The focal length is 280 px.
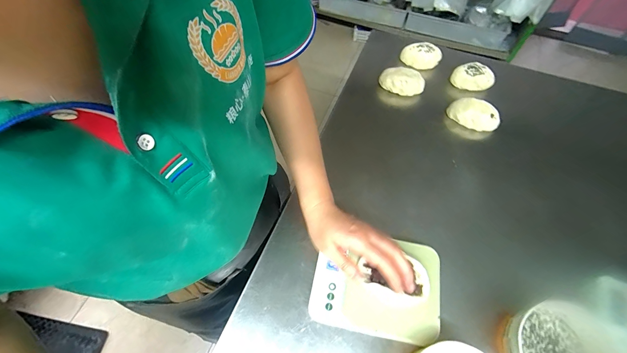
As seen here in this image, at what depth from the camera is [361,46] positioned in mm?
1994

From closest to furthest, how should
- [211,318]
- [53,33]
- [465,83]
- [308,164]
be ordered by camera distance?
[53,33] → [308,164] → [211,318] → [465,83]

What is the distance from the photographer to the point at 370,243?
350 mm

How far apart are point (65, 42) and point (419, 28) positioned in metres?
2.05

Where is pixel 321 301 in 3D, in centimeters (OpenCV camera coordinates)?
(1.2, 19.6, 44.1)

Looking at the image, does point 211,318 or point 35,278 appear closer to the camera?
point 35,278

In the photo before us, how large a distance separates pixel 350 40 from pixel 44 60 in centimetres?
216.5

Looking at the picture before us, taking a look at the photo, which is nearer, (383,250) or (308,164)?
(383,250)

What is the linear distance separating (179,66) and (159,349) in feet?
4.37

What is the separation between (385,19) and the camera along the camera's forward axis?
1854 millimetres

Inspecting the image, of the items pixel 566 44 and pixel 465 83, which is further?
pixel 566 44

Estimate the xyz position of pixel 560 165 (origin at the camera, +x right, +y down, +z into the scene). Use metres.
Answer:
(0.966, -0.043, 1.105)

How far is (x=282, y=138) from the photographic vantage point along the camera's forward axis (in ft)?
1.33

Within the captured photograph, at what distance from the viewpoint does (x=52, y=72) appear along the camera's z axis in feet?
0.51

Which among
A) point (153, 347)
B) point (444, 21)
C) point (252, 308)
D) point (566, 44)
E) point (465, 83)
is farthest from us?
point (566, 44)

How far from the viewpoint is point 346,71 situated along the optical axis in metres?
2.10

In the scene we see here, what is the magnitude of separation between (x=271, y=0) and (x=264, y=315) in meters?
0.43

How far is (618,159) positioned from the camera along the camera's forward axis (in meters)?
1.00

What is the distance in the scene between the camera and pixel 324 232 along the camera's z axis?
37.0 cm

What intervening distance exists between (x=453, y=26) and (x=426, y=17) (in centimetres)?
18.8

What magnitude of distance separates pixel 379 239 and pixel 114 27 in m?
0.32

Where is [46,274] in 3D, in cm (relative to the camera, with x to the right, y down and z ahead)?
(-18.0, 6.6, 19.0)

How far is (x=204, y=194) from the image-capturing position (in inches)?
9.33
